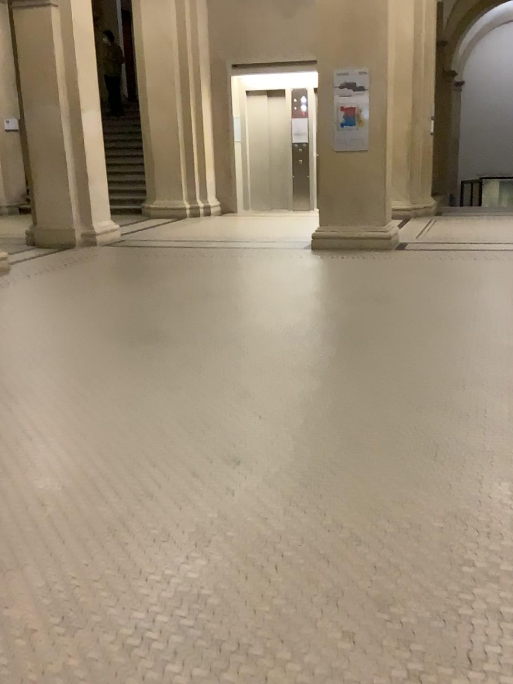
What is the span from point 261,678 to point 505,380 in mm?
2701

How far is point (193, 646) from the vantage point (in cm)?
217

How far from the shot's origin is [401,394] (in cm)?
410

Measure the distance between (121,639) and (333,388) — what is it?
89.7 inches

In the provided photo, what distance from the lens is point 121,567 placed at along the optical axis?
2582 mm

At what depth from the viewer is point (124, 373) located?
4.64 metres

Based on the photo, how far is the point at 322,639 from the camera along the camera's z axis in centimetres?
216

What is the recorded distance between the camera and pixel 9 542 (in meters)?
2.78

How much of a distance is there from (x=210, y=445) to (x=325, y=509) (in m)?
0.82

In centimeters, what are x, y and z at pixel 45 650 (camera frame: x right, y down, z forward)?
(-59, 87, 218)

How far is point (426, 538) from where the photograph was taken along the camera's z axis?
2.67 m

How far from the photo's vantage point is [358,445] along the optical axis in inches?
137

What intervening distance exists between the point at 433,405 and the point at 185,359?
1.68 meters

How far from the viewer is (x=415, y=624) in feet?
7.23

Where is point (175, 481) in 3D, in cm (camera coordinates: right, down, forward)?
(-34, 58, 320)

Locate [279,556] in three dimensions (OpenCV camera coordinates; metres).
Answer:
(0.08, 0.73, 2.60)
